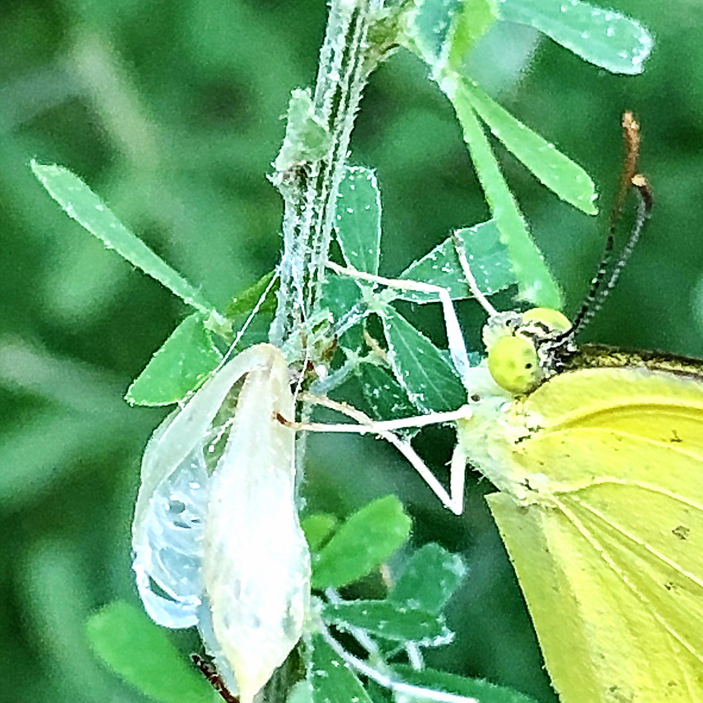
Give the depth of the empty chrysalis shell at pixel [225, 523] relative to the camera. [millimetres] 98
Length of the green leaf at pixel [506, 212] (millimetres)? 12
How far into the scene is the green leaf at pixel [506, 212], counting from the camera (millimetres)? 98
